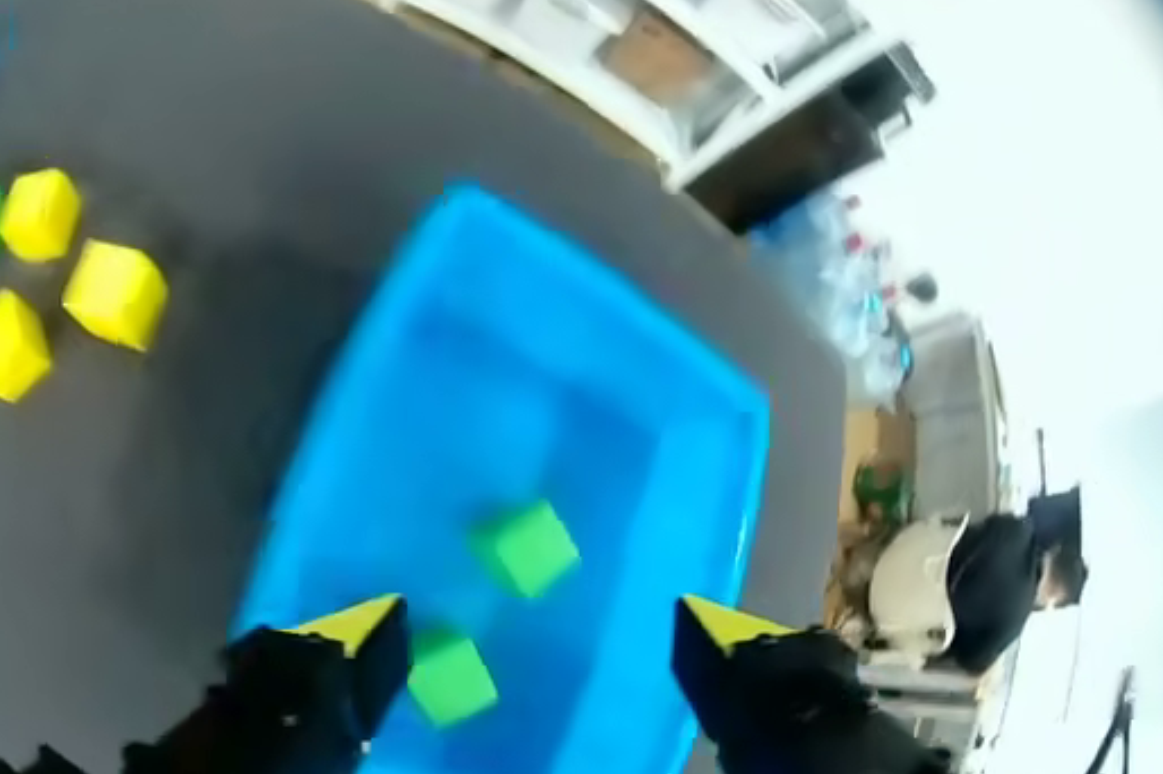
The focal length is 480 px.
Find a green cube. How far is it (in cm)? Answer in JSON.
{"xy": [526, 548], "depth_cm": 17.9}
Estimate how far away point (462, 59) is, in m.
0.24
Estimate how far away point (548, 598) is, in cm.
21.5
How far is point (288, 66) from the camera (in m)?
0.18
